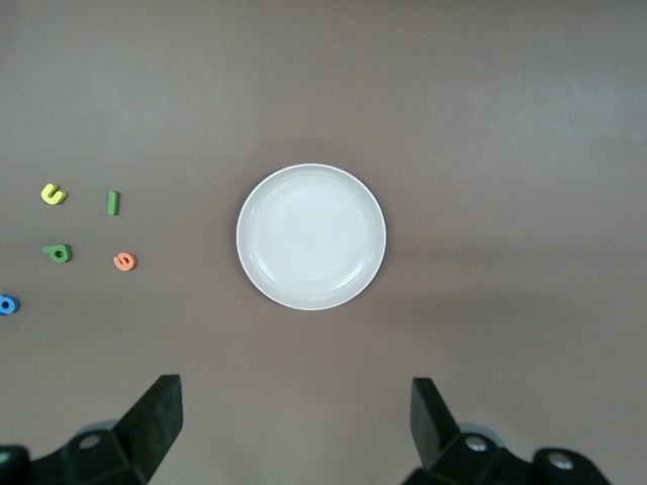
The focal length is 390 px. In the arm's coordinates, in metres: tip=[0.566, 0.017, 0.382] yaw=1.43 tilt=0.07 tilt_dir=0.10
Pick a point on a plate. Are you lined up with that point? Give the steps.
Plate: pixel (310, 231)
Going straight down, the gripper lands at: (310, 237)
Gap right in the picture ≈ 0.000 m
Gap up in the picture ≈ 0.008 m
Picture right, in the arm's axes = (cos(yaw), sin(yaw)) = (cos(1.43), sin(1.43)) = (0.140, 0.990)
Picture up, in the arm's axes = (-sin(yaw), cos(yaw)) = (-0.990, 0.140)
Move = gap right * picture right + gap up * picture up = 0.000 * (0.140, 0.990) + 0.008 * (-0.990, 0.140) = (-0.008, 0.001) m
Goal = tip + move = (0.566, 0.017) + (-0.008, 0.001) = (0.558, 0.018) m
Length of the move = sqrt((-0.008)^2 + 0.001^2) = 0.008 m
Lined up (within 0.02 m)? 0.008 < 0.02, so yes
